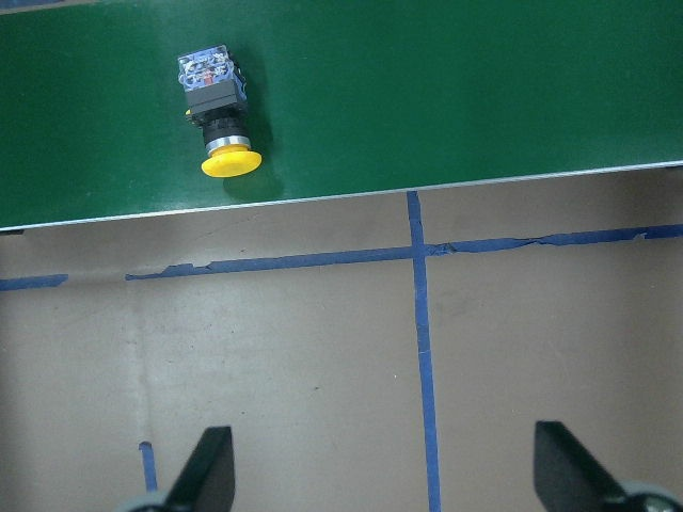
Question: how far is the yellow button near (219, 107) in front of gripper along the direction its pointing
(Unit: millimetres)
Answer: 165 mm.

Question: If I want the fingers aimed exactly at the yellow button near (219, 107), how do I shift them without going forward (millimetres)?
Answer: Left 92 mm / up 136 mm.

